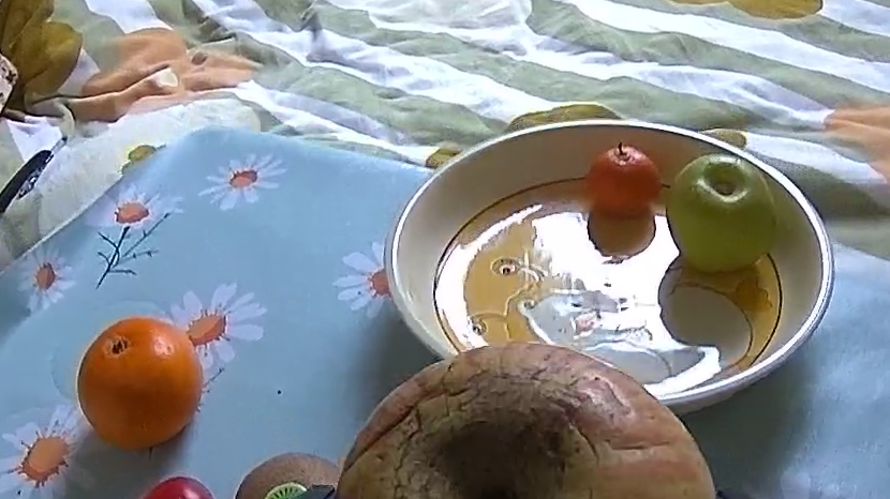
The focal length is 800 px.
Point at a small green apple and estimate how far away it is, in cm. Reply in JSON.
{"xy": [722, 212], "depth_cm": 33.7}
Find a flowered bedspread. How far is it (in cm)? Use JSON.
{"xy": [618, 6], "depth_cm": 102.0}
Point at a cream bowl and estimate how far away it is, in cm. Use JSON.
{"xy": [805, 285], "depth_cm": 33.4}
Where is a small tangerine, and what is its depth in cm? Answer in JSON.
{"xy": [623, 180], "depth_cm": 39.0}
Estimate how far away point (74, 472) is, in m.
0.307
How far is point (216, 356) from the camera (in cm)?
35.4
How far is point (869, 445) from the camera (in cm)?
29.9
